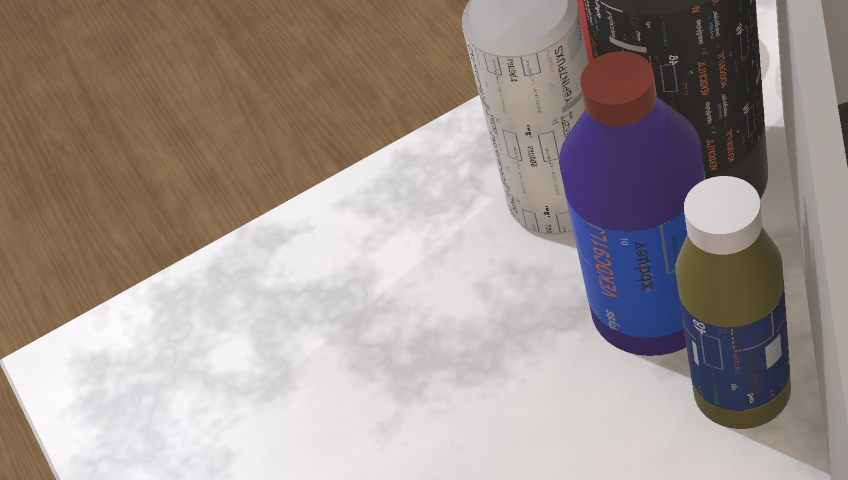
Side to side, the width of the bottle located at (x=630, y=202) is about 53 mm.
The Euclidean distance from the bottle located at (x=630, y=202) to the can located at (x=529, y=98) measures 87 mm.
